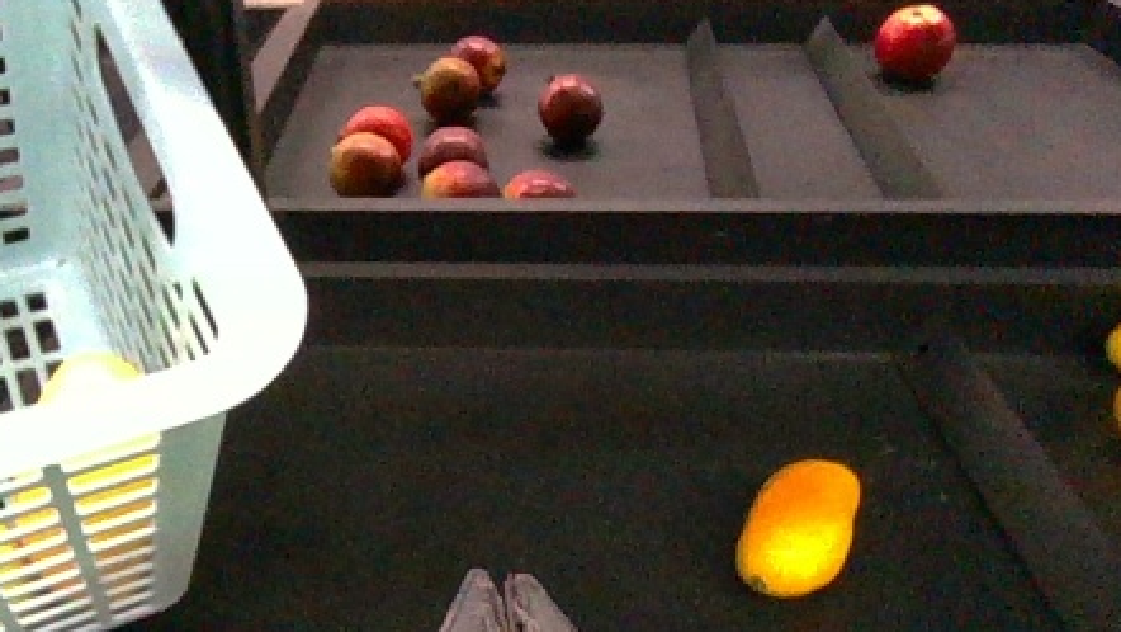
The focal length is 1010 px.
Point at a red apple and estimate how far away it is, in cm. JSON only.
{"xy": [914, 41], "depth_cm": 126.6}
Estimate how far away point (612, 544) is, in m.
0.668
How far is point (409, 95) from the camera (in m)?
1.288
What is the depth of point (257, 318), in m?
0.252
